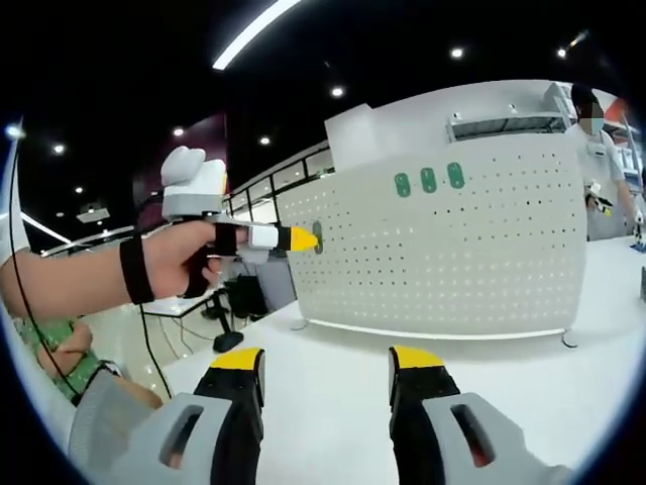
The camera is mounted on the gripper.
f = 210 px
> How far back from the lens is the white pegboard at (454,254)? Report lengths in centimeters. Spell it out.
thirty-three centimetres
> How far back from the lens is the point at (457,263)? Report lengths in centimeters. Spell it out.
thirty-three centimetres
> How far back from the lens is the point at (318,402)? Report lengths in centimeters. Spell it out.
twenty-eight centimetres
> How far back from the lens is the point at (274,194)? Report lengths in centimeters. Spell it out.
four hundred seventy-one centimetres
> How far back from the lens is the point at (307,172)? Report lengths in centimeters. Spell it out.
four hundred centimetres
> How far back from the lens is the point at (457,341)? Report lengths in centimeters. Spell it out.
thirty-four centimetres
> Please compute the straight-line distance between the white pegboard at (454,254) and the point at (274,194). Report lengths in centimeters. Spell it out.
four hundred seventy-eight centimetres
